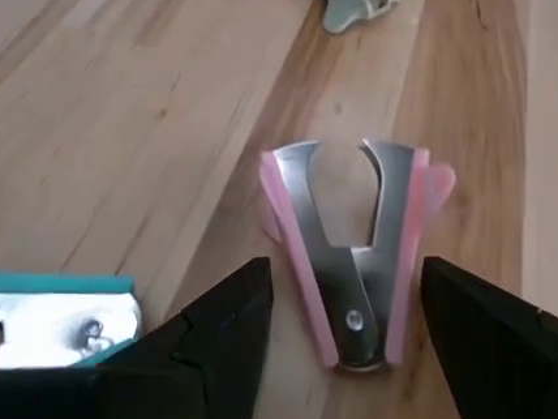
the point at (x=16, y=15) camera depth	16.8cm
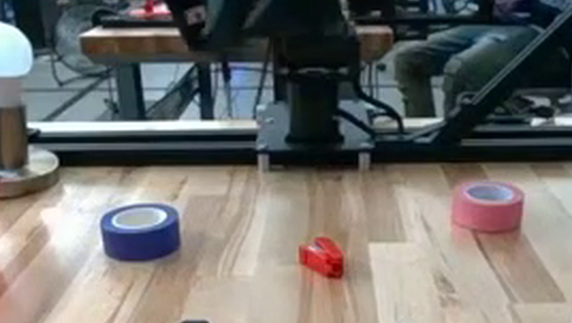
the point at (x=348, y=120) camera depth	78.2cm
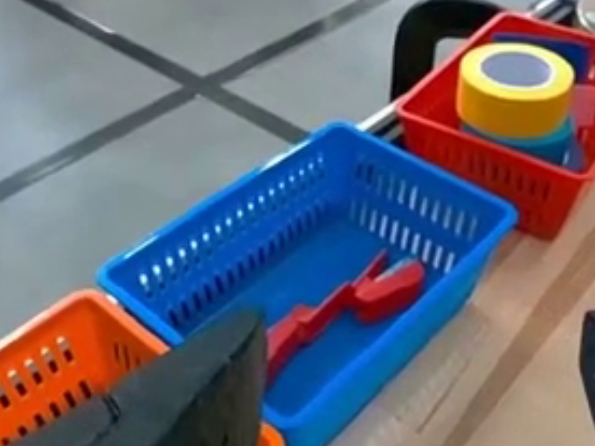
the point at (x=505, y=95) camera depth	35.1cm
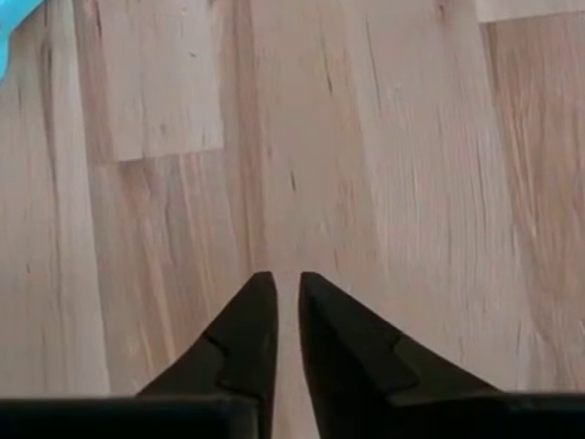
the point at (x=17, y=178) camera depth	14.6cm
